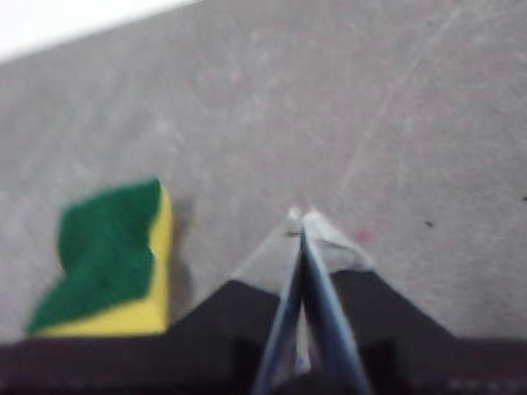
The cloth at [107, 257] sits 12 in from the camera.
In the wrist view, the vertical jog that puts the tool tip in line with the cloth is 4 in down.
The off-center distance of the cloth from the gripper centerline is 4 in left.
